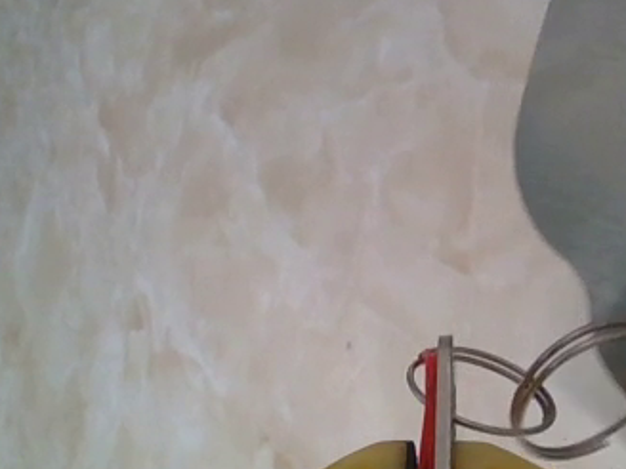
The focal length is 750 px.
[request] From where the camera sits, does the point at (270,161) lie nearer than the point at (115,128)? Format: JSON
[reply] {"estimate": true}
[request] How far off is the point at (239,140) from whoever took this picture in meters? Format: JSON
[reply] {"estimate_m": 0.238}
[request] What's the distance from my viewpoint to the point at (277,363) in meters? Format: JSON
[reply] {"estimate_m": 0.207}
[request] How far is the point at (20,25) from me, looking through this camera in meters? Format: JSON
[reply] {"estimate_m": 0.427}
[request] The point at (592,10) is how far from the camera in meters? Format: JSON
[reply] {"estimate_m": 0.142}
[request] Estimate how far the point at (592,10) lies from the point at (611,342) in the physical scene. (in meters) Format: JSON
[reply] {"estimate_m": 0.066}
